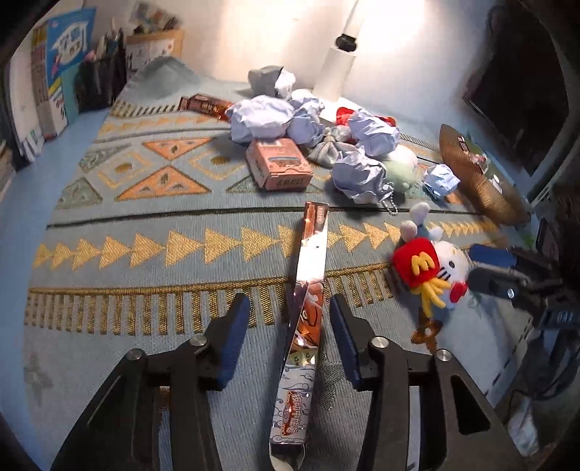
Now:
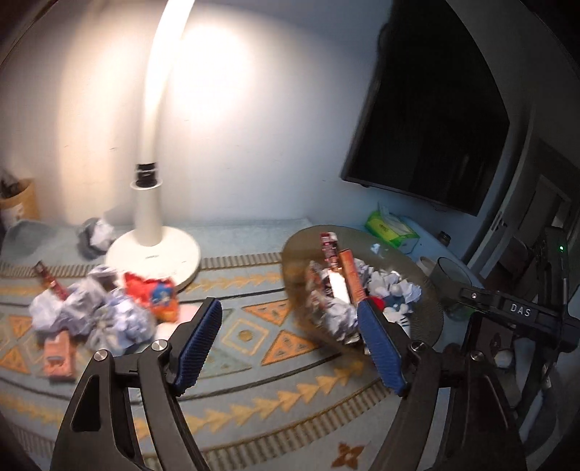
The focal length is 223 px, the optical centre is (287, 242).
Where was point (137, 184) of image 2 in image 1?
[339, 47]
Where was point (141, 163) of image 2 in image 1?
[347, 34]
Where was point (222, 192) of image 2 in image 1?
[377, 82]
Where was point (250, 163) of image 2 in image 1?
[401, 67]
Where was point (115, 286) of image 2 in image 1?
hidden
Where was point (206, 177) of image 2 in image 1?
[368, 66]
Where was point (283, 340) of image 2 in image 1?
hidden
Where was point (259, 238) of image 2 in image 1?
[401, 125]
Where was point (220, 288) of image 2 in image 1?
hidden
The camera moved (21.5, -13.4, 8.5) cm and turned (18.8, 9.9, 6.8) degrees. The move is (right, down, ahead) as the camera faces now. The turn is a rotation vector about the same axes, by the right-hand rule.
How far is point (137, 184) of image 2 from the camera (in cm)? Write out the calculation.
Same point in image 1: (339, 47)
Lens distortion: too large to triangulate
Depth ≈ 26.0 cm
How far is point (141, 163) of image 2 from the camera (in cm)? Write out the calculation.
Same point in image 1: (347, 34)
Lens distortion: too large to triangulate
Depth ≈ 24.7 cm
